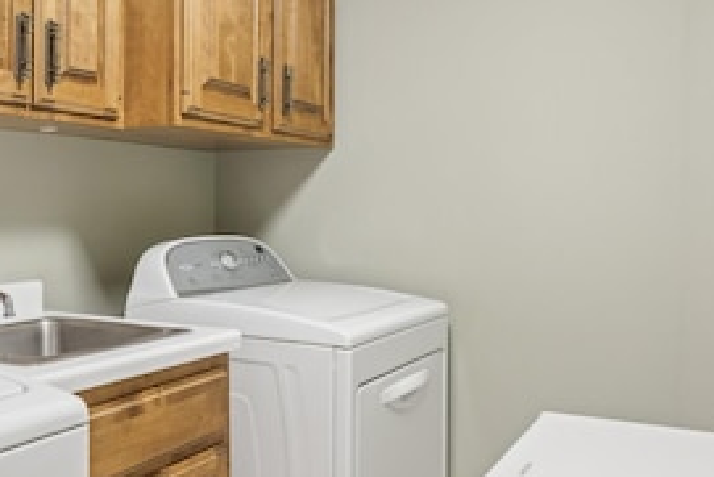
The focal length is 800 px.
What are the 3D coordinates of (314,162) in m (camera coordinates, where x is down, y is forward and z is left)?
(-0.27, 2.84, 0.16)

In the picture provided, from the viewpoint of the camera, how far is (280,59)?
96.4 inches

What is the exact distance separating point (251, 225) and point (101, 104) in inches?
42.9

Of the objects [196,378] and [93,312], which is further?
[93,312]

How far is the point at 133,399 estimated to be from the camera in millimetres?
1539

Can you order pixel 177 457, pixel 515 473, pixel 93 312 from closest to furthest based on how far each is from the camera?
pixel 515 473
pixel 177 457
pixel 93 312

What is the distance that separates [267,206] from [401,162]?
1.73 ft

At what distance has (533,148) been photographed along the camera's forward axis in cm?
255

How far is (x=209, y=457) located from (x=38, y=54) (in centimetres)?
99

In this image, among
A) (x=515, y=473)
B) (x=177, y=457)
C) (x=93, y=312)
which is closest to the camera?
(x=515, y=473)

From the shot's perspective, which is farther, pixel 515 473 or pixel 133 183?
pixel 133 183

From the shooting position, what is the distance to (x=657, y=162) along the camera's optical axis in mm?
2416

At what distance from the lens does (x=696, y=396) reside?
2.37 meters

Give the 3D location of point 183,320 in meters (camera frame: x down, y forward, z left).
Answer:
(0.22, 2.14, 0.48)

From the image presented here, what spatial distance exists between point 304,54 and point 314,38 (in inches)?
4.0

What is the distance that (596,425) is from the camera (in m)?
1.46

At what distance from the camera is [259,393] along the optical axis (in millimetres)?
2049

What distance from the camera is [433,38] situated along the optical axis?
2.66m

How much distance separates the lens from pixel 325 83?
9.00ft

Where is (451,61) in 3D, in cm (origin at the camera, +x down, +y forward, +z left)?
(-57, 264, -29)

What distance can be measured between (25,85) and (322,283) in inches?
51.9

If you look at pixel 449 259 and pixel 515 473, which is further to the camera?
pixel 449 259

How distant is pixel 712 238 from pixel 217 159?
163 cm
